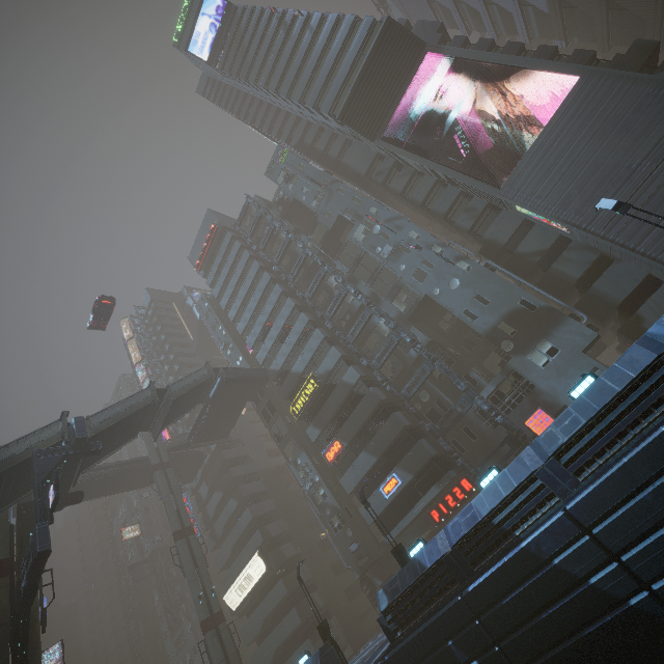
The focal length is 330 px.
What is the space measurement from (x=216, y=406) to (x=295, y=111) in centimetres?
4079

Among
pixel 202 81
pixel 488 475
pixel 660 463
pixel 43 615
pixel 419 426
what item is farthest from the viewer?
pixel 202 81

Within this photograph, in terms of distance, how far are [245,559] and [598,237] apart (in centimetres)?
4928

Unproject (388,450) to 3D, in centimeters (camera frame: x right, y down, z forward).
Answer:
(481, 1011, 2827)

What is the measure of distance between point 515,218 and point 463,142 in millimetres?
26393

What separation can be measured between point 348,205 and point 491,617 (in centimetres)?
3556

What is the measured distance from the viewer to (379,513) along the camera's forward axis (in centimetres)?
2791

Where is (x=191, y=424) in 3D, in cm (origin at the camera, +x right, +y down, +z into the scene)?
(-2218, 1465, 5238)

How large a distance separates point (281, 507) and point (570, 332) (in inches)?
1577

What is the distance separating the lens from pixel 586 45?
2803 inches

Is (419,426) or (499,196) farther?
(419,426)

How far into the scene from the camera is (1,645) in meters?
17.6

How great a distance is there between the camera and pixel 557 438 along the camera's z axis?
13023mm

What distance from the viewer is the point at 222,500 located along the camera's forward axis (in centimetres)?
4750

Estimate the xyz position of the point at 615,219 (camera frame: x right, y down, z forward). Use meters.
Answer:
(17.64, -7.00, 20.64)

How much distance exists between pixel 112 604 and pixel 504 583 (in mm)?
101645

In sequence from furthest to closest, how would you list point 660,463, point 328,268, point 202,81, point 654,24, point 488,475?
point 202,81 > point 654,24 > point 328,268 > point 488,475 > point 660,463

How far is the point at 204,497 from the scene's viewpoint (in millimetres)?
49562

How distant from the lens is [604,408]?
12078 mm

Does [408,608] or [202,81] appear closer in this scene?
[408,608]

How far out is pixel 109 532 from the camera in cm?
7475

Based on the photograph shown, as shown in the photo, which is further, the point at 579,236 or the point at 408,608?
the point at 579,236

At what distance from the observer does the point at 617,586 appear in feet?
36.1
